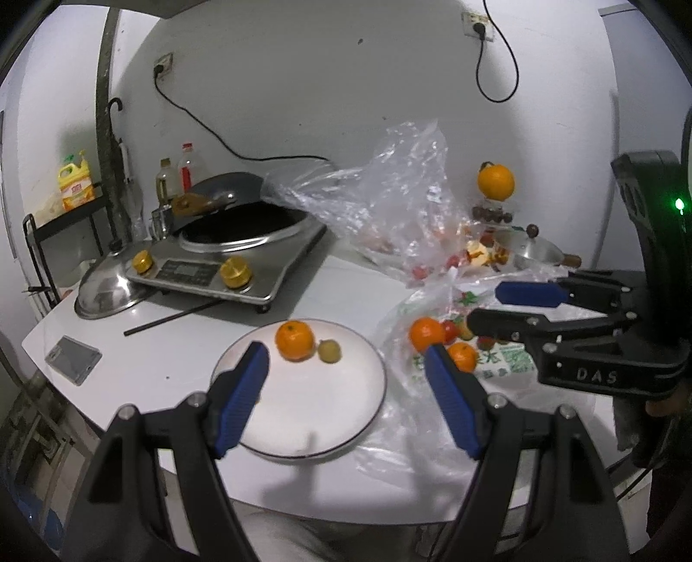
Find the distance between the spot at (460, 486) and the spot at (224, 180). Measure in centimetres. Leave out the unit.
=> 62.8
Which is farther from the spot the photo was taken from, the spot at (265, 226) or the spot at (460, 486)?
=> spot at (265, 226)
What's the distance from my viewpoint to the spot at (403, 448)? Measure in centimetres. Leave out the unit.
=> 19.7
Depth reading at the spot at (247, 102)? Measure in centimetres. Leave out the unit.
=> 60.4
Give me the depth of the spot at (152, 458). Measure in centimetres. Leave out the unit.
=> 5.6
